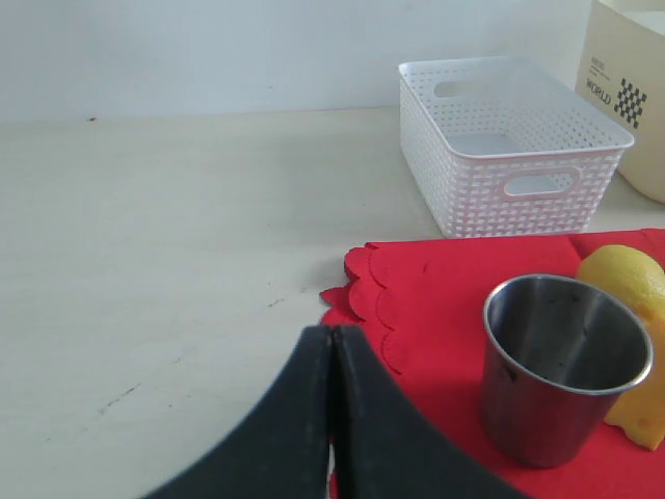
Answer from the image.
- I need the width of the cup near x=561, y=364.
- roughly 9.9 cm
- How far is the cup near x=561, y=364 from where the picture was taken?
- roughly 29.7 cm
